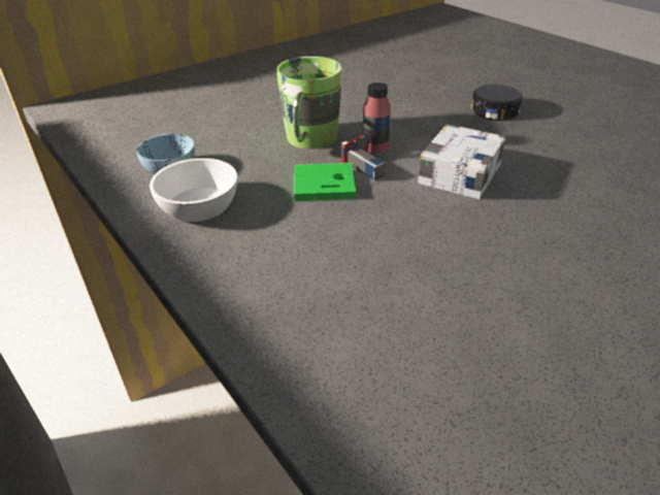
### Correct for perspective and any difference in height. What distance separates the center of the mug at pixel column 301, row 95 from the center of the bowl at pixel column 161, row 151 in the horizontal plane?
about 237 mm

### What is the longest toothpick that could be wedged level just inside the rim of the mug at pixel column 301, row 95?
about 95 mm

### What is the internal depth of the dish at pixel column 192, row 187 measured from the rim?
about 38 mm

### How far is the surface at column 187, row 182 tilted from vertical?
about 30 deg

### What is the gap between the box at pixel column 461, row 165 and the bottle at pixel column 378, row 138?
about 82 mm

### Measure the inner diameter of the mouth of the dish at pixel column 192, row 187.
about 109 mm

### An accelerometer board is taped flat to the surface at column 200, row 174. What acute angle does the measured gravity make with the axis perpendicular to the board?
about 67 deg

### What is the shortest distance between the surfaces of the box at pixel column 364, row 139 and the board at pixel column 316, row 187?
about 17 mm

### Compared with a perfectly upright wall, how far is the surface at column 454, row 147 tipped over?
about 90 deg

